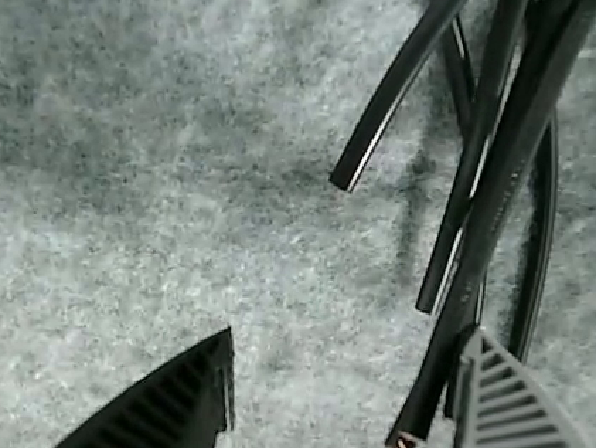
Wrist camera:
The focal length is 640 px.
So how far away from us is the spot at [273, 85] in this picture? A rough figure will do.
=> 137 millimeters
So is the spot at [122, 342] further from the camera than 400 millimeters, would you say? True or false?
=> False
So how far away from us is the spot at [445, 350] in this picture? A rough figure will do.
=> 128 millimeters
